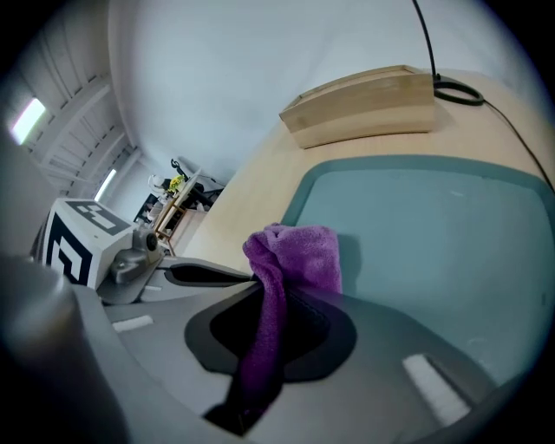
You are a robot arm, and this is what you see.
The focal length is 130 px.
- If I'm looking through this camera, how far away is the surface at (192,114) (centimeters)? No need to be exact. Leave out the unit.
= 96
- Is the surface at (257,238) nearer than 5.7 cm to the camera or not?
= no
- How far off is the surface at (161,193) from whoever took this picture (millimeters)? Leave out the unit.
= 1901
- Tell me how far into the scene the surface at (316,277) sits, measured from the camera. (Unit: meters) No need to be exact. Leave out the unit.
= 0.10
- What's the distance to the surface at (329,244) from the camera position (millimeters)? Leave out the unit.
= 101
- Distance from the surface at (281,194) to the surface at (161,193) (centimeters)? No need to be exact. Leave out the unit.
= 272
